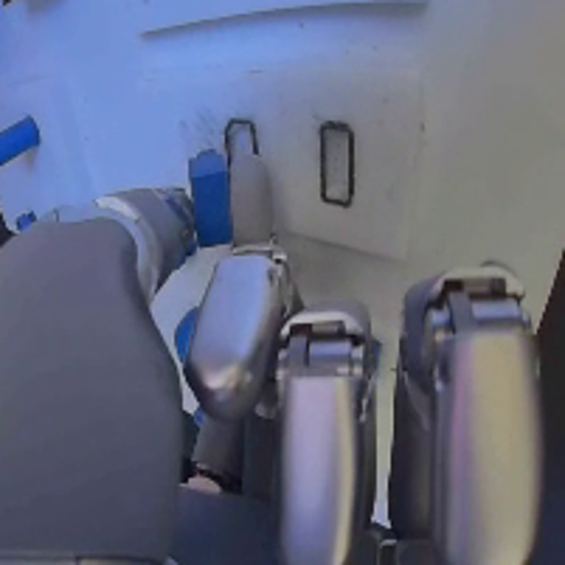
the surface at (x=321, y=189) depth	13.6 cm
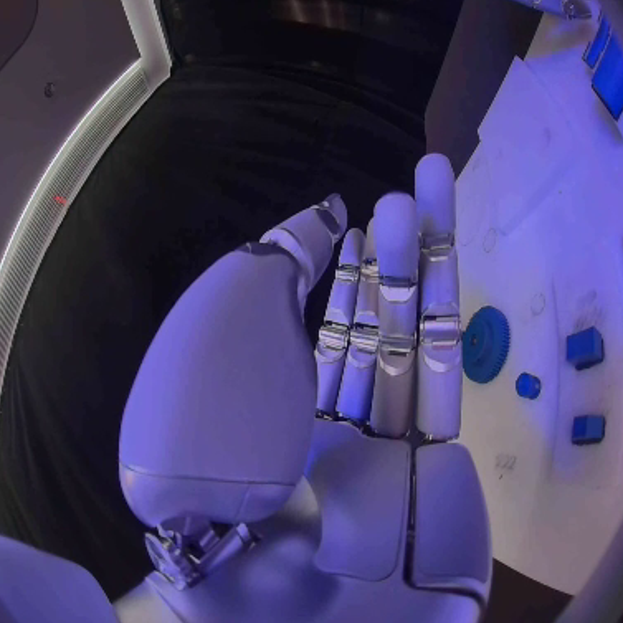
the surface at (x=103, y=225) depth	63.2 cm
